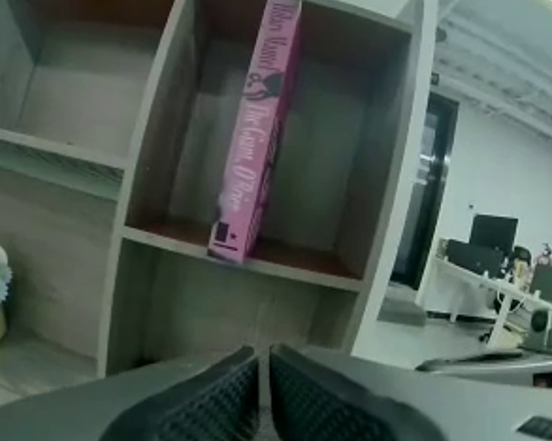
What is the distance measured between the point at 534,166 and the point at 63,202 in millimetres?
4999

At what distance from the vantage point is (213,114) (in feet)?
1.262

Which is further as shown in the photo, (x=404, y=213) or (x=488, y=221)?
(x=488, y=221)

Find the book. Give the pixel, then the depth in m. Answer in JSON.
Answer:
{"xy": [257, 123], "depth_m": 0.229}

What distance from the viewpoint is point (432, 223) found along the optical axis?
3.352 metres

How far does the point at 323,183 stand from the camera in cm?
40.2

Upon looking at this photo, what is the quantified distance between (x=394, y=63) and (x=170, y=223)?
343mm

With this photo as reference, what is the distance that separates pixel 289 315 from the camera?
427 mm

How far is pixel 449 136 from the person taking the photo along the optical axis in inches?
126.37

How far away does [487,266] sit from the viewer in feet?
8.082

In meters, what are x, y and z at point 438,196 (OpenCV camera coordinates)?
(2.039, -0.272, 3.301)

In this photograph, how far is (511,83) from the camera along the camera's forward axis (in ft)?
8.139

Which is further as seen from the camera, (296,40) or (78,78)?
(78,78)

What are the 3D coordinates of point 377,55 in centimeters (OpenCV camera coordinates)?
(13.0, -20.6, 31.3)

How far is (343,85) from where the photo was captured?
0.383 metres

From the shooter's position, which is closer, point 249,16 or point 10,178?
point 249,16

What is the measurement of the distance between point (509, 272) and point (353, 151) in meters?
2.869

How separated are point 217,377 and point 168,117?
29.5 cm
